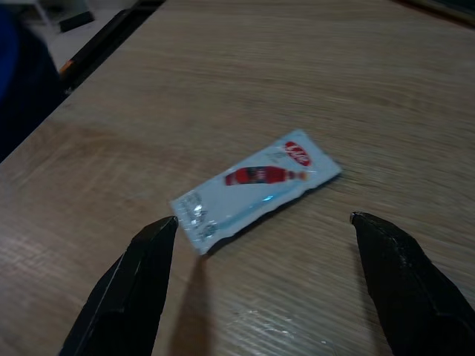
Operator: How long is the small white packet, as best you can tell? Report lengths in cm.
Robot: 7.9
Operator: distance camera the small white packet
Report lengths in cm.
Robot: 15.2
